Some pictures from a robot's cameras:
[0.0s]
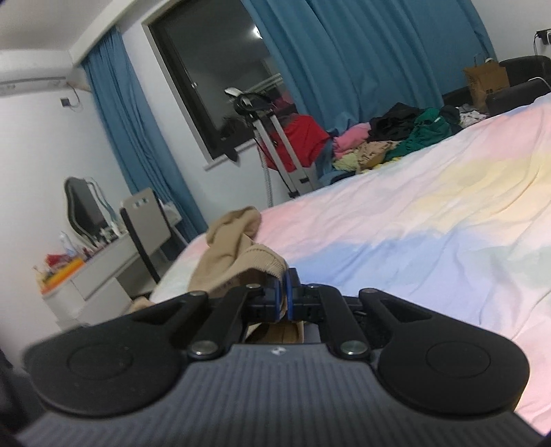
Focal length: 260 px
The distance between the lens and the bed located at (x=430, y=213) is 0.356 meters.
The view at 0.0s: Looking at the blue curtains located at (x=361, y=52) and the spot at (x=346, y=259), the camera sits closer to the spot at (x=346, y=259).
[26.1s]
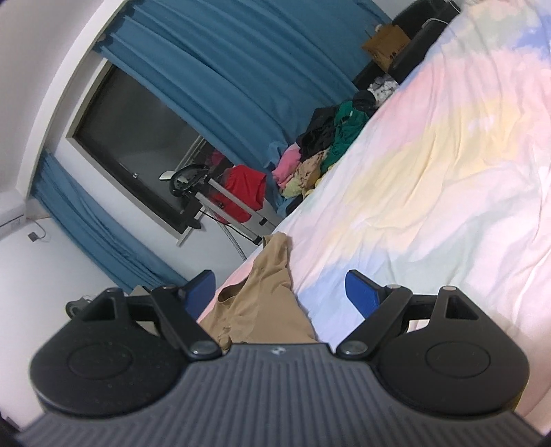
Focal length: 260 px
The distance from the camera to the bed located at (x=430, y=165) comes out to 0.355 meters.
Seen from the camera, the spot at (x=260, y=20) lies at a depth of 1.394 meters.
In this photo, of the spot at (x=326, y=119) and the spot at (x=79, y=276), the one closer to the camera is the spot at (x=326, y=119).
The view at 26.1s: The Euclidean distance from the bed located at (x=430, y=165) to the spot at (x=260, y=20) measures 1.676 meters.
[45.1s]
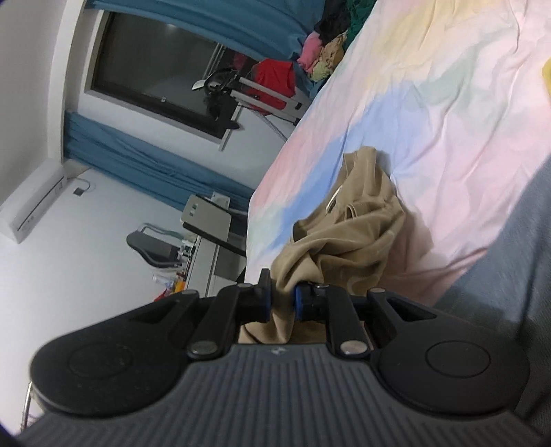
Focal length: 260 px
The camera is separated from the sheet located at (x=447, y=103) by 0.272 meters.
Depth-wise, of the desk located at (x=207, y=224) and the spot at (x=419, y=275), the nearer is the spot at (x=419, y=275).
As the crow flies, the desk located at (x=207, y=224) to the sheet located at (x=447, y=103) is 1.597 meters.
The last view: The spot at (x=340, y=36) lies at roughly 1.103 meters from the camera.
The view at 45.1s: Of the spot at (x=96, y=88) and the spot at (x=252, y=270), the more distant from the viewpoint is the spot at (x=96, y=88).
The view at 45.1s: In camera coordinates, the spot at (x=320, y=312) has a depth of 0.090 meters.
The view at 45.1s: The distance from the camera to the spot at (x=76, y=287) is 1.277 meters.
